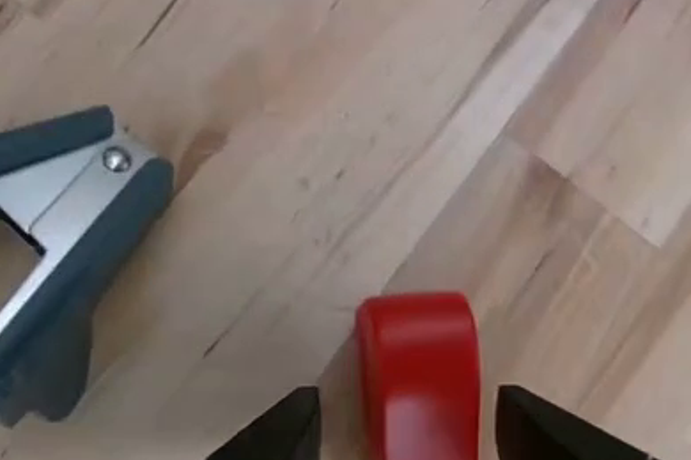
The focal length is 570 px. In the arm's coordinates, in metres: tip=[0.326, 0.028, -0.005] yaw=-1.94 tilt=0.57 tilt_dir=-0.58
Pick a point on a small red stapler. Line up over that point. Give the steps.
Small red stapler: at (417, 402)
Spot straight below the gripper: (413, 406)
Gap right in the image: about -0.002 m
Gap up in the image: about 0.000 m
Image right, in the arm's axes = (cos(yaw), sin(yaw)) = (cos(-1.94), sin(-1.94)) = (-0.361, -0.933)
Image up, in the arm's axes = (-sin(yaw), cos(yaw)) = (0.933, -0.361)
Move = gap right * image right + gap up * image up = -0.002 * (-0.361, -0.933) + 0.000 * (0.933, -0.361) = (0.001, 0.002) m
Goal = tip + move = (0.326, 0.028) + (0.001, 0.002) = (0.327, 0.030) m
Distance to move = sqrt(0.001^2 + 0.002^2) = 0.002 m
Lined up before the move (within 0.02 m)? 0.002 < 0.02, so yes
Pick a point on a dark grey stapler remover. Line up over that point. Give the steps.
Dark grey stapler remover: at (82, 260)
Spot straight below the gripper: (413, 406)
Gap right in the image: about -0.060 m
Gap up in the image: about 0.024 m
Image right, in the arm's axes = (cos(yaw), sin(yaw)) = (cos(-1.94), sin(-1.94)) = (-0.361, -0.933)
Image up, in the arm's axes = (-sin(yaw), cos(yaw)) = (0.933, -0.361)
Move = gap right * image right + gap up * image up = -0.060 * (-0.361, -0.933) + 0.024 * (0.933, -0.361) = (0.044, 0.047) m
Goal = tip + move = (0.326, 0.028) + (0.044, 0.047) = (0.370, 0.075) m
Distance to move = sqrt(0.044^2 + 0.047^2) = 0.064 m
Lined up before the move (within 0.02 m)? 0.064 >= 0.02, so no
